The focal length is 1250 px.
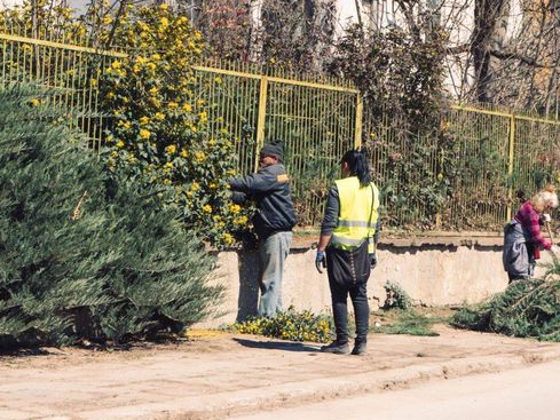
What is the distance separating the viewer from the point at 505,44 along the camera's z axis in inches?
947

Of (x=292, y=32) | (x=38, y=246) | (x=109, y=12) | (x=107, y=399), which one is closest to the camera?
(x=107, y=399)

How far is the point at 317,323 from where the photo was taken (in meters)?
13.0

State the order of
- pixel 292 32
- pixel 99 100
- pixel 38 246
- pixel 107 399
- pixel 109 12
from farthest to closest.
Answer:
pixel 292 32 → pixel 109 12 → pixel 99 100 → pixel 38 246 → pixel 107 399

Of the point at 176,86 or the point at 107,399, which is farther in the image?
the point at 176,86

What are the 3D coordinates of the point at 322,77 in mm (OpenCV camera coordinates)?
(534, -1675, 15719)

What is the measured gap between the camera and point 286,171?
15.1 metres

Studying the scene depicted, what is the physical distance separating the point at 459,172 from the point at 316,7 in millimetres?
6607

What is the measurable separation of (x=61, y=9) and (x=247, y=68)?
7.40 ft

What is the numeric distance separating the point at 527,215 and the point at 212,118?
436 centimetres

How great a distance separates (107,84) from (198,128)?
1.20m

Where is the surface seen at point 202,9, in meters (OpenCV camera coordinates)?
(-1.37, -3.52, 21.94)

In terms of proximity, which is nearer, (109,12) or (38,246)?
(38,246)

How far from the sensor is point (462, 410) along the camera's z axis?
940cm

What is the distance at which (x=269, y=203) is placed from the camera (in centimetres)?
1356

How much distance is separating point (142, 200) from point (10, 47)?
6.25ft

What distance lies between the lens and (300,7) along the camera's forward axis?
2329 centimetres

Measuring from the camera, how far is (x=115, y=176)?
12.0 m

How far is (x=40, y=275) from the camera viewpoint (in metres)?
10.8

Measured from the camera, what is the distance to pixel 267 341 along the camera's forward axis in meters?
12.9

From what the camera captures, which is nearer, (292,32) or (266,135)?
(266,135)

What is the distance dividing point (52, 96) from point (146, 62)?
4.33ft

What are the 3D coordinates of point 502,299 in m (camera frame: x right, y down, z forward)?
(2.59, 1.04, 14.50)
